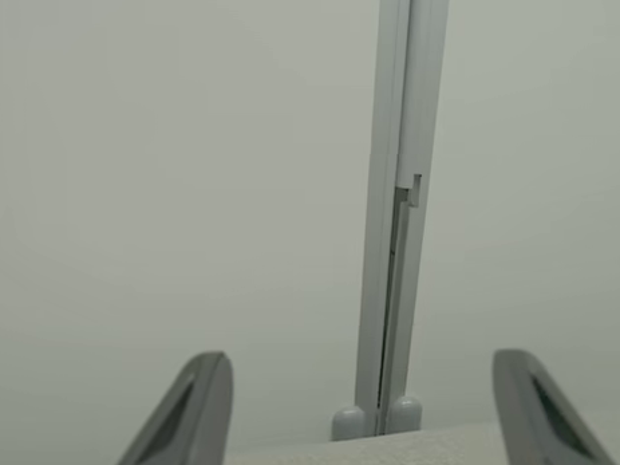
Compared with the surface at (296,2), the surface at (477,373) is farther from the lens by 6.3 inches.
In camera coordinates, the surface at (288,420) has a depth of 28.3 inches.
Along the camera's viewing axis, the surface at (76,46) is 22.8 inches out.
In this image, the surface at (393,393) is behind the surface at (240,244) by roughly 3.9 inches.
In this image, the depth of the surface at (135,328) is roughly 25.6 inches.
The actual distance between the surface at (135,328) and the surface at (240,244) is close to 5.0 inches.
